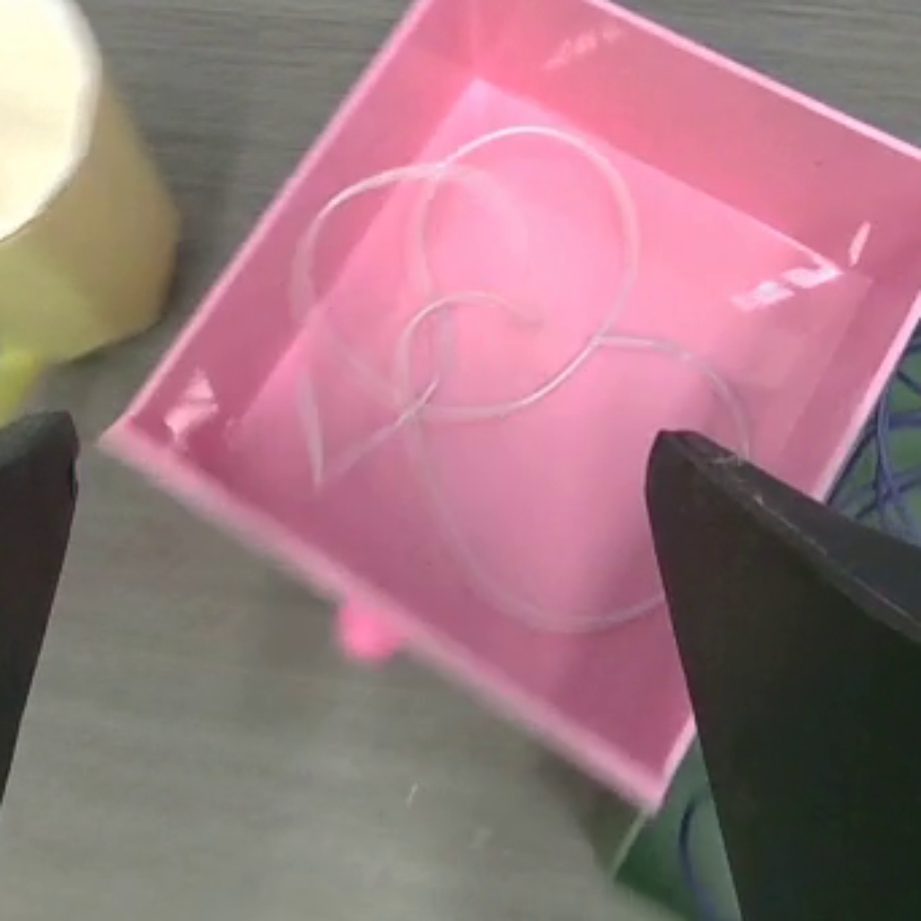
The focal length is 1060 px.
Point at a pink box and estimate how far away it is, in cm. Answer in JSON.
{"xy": [416, 397], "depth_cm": 31.5}
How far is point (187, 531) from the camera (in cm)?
31.4
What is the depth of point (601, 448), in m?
0.306
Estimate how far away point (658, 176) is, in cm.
32.3
